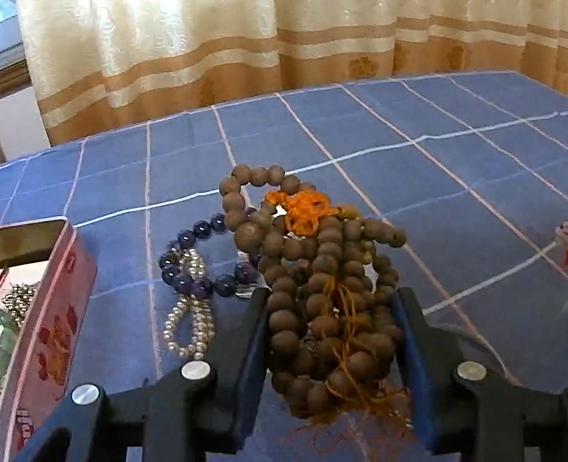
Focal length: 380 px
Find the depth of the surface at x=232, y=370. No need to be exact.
8 cm
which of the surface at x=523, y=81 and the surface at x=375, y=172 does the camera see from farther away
The surface at x=523, y=81
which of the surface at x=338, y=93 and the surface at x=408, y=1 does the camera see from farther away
The surface at x=408, y=1
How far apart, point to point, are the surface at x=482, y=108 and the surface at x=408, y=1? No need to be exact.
58 cm
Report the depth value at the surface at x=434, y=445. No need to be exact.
6 cm
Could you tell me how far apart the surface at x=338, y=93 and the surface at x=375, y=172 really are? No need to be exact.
20 cm
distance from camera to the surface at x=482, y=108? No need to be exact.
43 cm
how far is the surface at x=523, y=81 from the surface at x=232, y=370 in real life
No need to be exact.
67 cm
